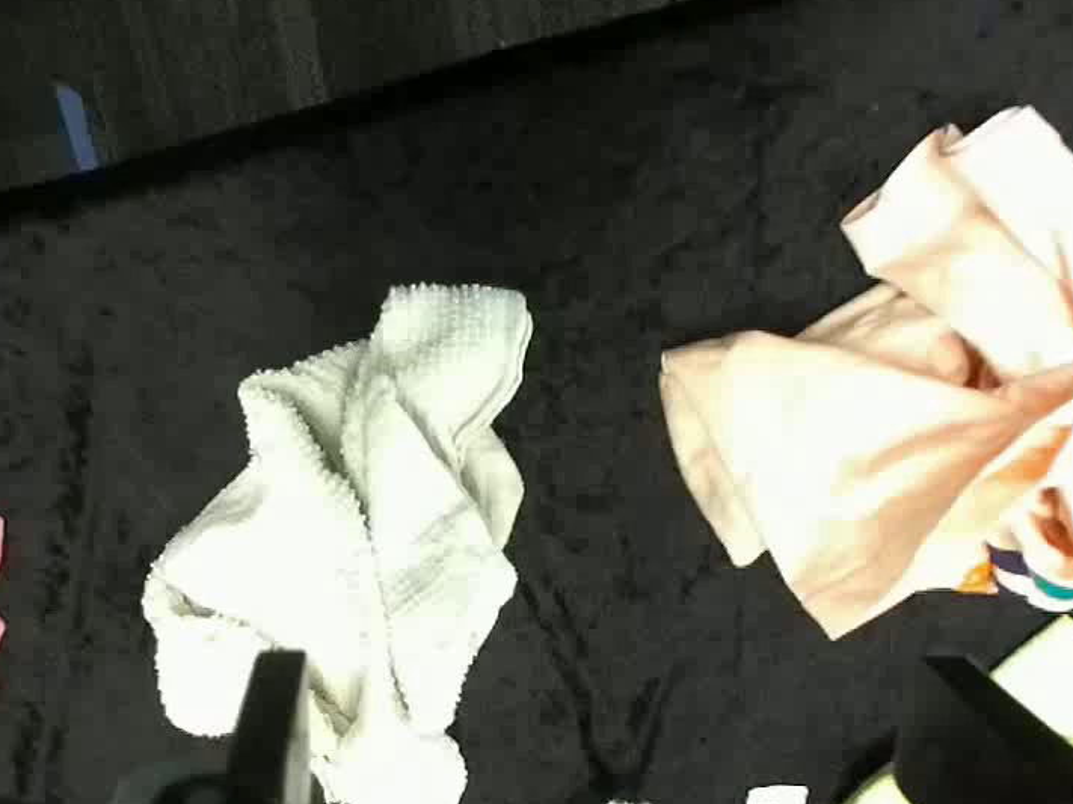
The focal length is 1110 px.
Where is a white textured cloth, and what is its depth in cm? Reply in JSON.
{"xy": [338, 564], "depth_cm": 41.5}
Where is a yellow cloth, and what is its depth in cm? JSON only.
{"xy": [1063, 678], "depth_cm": 55.2}
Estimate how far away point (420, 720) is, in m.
0.422
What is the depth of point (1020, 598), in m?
0.537
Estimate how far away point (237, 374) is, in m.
0.461
